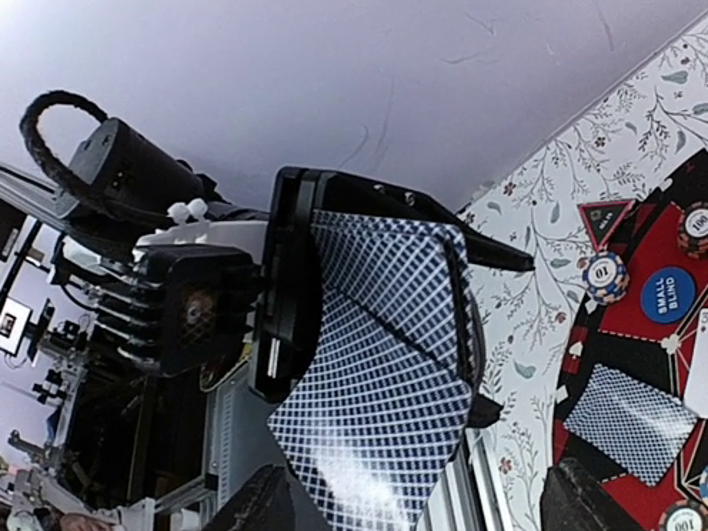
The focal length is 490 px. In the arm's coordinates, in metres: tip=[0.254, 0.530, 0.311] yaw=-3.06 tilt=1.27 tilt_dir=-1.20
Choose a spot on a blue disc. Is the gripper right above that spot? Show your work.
Blue disc: at (670, 291)
Spot straight below the gripper: (705, 516)
Error right in the image ~ 0.022 m (measured in the arm's xy plane; from this camera angle, the point appears left of the landing spot)
Error up in the image ~ 0.180 m
Image right, in the arm's axes = (cos(yaw), sin(yaw)) = (cos(-3.06), sin(-3.06)) = (-0.997, -0.082)
Image up, in the arm's axes = (-sin(yaw), cos(yaw)) = (0.082, -0.997)
Move = error right * image right + error up * image up = 0.022 * (-0.997, -0.082) + 0.180 * (0.082, -0.997) = (-0.007, -0.181) m
New position = tip + move = (0.254, 0.530) + (-0.007, -0.181) = (0.247, 0.349) m
Distance to move = sqrt((-0.007)**2 + (-0.181)**2) = 0.181 m
Lined up (within 0.02 m)? 0.181 >= 0.02, so no
